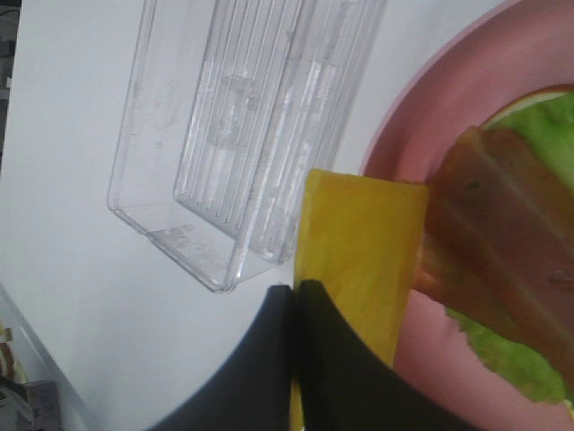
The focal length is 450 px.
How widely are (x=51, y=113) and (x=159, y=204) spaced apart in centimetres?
22.9

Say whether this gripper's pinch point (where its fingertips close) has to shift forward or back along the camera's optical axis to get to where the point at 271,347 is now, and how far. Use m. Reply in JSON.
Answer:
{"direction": "back", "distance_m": 0.035}

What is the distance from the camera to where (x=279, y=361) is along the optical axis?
0.081 m

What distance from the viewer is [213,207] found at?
0.323 m

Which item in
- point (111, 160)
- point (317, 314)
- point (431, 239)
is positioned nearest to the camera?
point (317, 314)

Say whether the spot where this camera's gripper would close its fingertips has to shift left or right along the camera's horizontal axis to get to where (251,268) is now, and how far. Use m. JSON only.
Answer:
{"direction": "left", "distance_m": 0.024}

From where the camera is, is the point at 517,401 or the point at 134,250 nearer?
the point at 517,401

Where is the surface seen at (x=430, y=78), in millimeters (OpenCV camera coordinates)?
(61, -51, 192)

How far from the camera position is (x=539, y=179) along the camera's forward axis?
6.59 inches

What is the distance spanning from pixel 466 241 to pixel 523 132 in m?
0.046

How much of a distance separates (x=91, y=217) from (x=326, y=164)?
281 mm

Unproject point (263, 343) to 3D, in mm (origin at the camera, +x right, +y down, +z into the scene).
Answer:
(-5, 28, 86)

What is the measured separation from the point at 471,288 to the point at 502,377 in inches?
1.44

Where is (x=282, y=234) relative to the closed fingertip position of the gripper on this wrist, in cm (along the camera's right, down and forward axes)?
(-0.4, -0.9, 16.1)

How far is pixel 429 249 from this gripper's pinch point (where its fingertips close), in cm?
9.1

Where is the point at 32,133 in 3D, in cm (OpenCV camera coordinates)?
(-29.5, -7.6, 52.5)

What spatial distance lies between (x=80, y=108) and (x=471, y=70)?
0.385 m

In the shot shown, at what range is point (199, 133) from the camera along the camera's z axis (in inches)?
13.02

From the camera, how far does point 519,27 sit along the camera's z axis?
6.95 inches

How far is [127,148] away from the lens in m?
0.319

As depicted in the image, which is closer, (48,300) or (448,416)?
(448,416)

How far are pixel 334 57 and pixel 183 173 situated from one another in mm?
151

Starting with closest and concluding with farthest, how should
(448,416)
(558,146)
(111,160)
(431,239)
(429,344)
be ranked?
1. (448,416)
2. (558,146)
3. (431,239)
4. (429,344)
5. (111,160)

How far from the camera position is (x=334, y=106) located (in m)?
0.256

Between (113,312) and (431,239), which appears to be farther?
(113,312)

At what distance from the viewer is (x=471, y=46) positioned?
0.184 m

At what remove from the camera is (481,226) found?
0.575 ft
